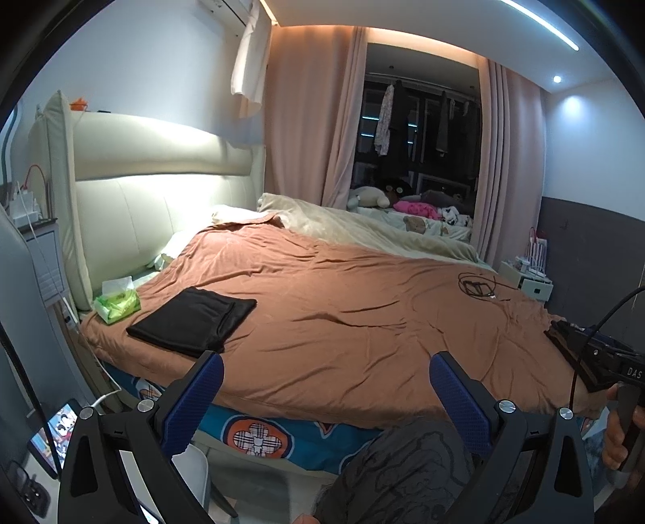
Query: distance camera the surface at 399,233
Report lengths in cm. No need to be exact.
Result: 156 cm
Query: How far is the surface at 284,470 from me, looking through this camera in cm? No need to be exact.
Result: 50 cm
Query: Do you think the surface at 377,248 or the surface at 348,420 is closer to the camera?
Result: The surface at 348,420
